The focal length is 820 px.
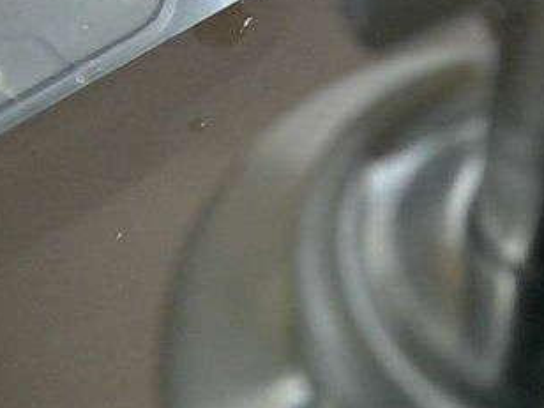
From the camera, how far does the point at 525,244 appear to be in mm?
104

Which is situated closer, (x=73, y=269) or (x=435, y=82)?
(x=435, y=82)

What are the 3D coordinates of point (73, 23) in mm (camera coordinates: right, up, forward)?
(-65, 60, 277)

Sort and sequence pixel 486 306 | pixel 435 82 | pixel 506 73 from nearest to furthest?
pixel 506 73 < pixel 486 306 < pixel 435 82

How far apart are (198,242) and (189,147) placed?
0.162 meters

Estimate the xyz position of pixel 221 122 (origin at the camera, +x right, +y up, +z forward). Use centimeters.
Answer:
(-2.0, 3.3, 33.0)

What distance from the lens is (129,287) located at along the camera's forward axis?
0.329m

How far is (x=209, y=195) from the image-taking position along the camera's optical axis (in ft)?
1.091

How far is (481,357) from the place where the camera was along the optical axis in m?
0.106

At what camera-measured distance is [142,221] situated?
0.327 meters

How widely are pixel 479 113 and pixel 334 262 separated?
0.098 feet

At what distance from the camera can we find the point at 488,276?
0.108m

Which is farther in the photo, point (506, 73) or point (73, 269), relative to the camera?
point (73, 269)

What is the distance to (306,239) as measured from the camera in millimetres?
120

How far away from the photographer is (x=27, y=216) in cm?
31.7

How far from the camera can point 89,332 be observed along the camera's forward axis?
12.90 inches

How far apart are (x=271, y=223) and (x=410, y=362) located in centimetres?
4.4

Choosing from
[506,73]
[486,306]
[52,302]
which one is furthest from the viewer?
[52,302]

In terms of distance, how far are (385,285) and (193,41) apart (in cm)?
23.0

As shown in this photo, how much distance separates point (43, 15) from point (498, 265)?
20.8 centimetres

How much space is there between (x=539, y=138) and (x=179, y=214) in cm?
25.1

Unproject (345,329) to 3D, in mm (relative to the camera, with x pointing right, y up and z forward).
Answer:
(10, -17, 111)

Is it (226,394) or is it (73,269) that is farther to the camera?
(73,269)
